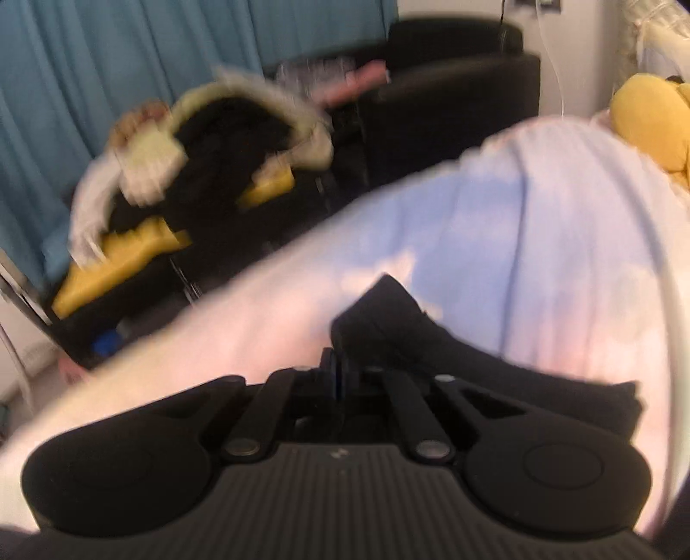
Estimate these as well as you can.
1. Camera-to-bed at x=496, y=224 range?
I'd say 0.234m.
2. Give me the range from the camera to pixel x=367, y=533.
I'd estimate 0.039m.
3. If I'm looking through this camera, how far away is pixel x=482, y=209?
The camera is 0.248m from pixel x=482, y=209.
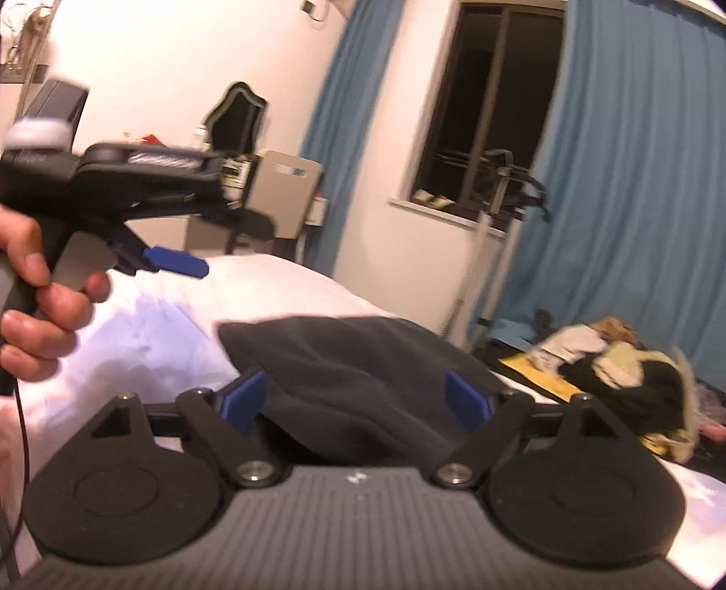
4. Camera-to-pixel x=216, y=130 range?
I'd say 1.470m.
5. Give me the range from the camera to the chair at x=285, y=195.
I'd estimate 1.280m.
6. If I'm looking through this camera, how far away is the bed at x=317, y=291?
The camera is 0.648m from the bed at x=317, y=291.
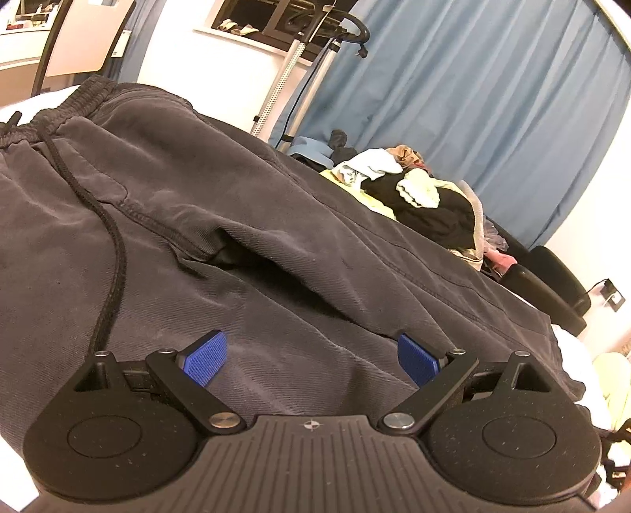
7. Camera-to-blue curtain at x=492, y=98 range?
I'd say 1.136m.
8. Give me the range from the camera to the black drawstring at x=120, y=254.
I'd estimate 0.173m.
9. If I'm looking through this camera, how far away is pixel x=287, y=125?
The camera is 1.073m from pixel x=287, y=125.
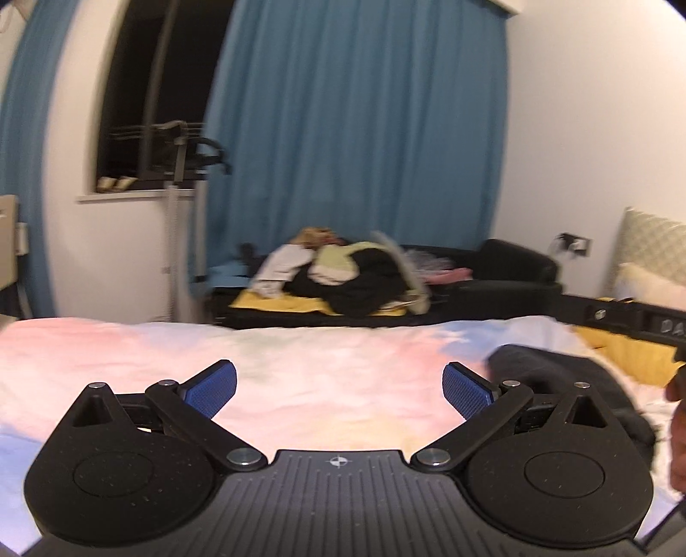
10. Camera-to-pixel x=418, y=398 range?
I'd say 0.480m.
11. Give me the range from the camera to the bed at x=299, y=364.
I'd estimate 0.529m.
12. If I'm looking through this camera, how far away is pixel x=535, y=343?
The camera is 0.678m from pixel x=535, y=343.
